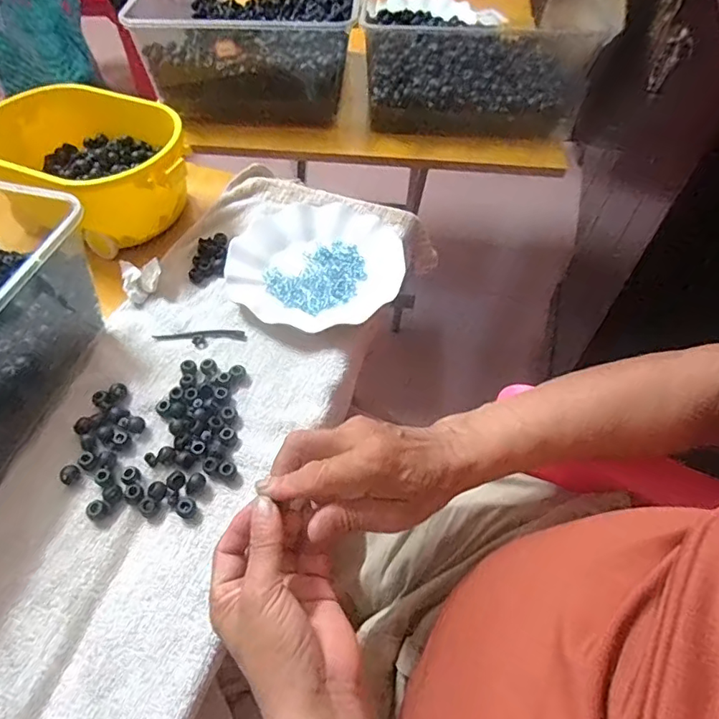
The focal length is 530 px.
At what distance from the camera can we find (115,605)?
1.198ft

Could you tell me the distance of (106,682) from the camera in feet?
1.107

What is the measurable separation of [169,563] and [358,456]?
17.4 centimetres

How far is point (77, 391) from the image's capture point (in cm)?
46.2

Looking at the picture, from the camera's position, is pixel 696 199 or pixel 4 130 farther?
pixel 696 199

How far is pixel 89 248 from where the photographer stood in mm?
572

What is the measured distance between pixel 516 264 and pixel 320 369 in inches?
51.33

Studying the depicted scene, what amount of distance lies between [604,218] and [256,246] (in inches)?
51.50

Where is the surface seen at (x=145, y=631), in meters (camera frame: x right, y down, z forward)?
(-0.150, 0.191, 0.357)

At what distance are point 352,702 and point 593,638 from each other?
0.445 feet

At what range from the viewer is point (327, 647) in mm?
318

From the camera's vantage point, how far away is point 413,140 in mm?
750

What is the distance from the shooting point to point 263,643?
296 mm

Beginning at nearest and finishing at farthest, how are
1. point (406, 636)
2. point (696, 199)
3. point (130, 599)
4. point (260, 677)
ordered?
point (260, 677), point (130, 599), point (406, 636), point (696, 199)

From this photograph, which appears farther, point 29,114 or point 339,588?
point 29,114

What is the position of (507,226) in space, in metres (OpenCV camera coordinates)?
(0.441, -0.403, 1.651)

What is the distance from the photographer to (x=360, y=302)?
529 mm

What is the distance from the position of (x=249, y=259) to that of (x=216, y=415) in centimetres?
19.3

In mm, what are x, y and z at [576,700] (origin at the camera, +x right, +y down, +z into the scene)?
(103, 163, 261)

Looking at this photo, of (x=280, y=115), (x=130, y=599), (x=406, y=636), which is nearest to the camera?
(x=130, y=599)

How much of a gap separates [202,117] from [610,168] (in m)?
1.276

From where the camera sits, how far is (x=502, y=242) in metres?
1.656
